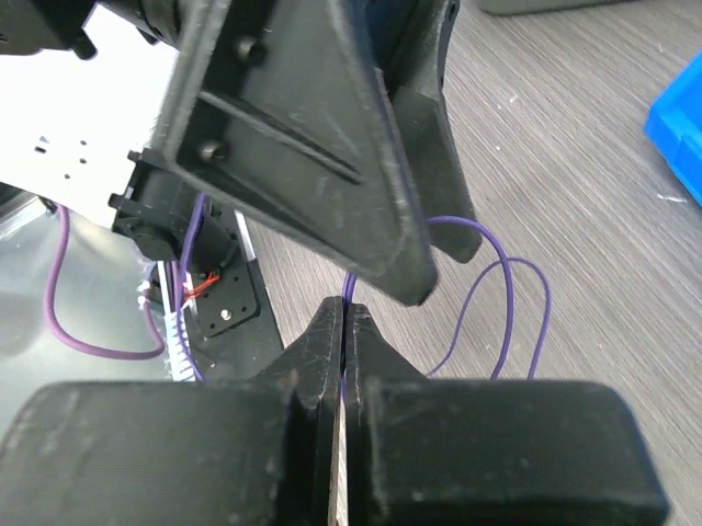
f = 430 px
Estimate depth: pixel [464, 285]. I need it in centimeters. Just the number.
39
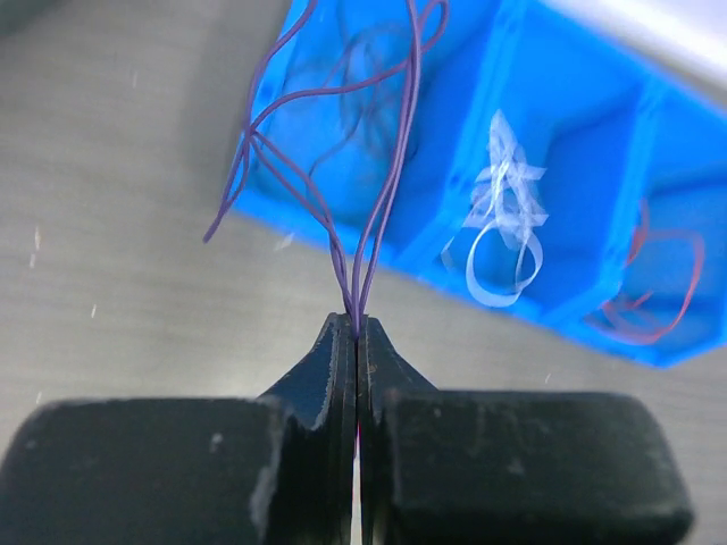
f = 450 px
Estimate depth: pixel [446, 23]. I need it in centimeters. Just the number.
38
